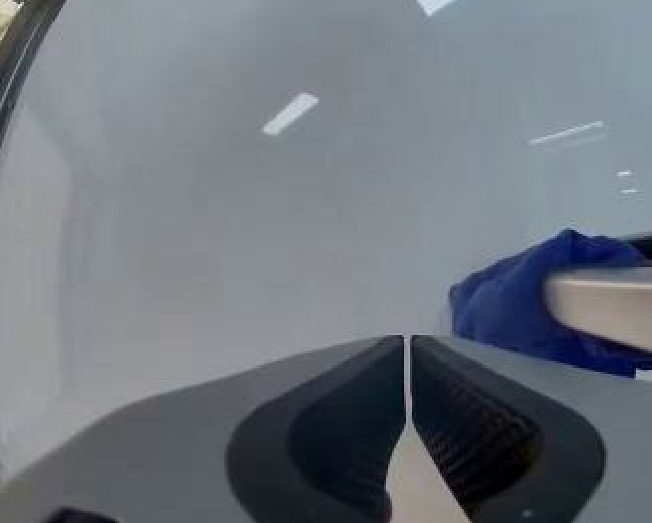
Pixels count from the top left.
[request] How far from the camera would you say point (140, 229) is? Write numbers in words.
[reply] Two hundred eight millimetres.
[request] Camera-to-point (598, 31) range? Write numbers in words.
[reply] One hundred ninety-four millimetres.
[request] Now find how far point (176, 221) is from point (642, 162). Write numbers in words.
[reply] Four hundred twenty-seven millimetres.
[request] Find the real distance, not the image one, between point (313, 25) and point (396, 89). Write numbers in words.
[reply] Ninety-one millimetres.
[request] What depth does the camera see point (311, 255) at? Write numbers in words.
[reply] Two hundred three millimetres.
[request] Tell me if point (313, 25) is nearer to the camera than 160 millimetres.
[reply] No.
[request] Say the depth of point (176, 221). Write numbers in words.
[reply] Two hundred seven millimetres.
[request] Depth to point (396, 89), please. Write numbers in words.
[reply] Two hundred two millimetres.
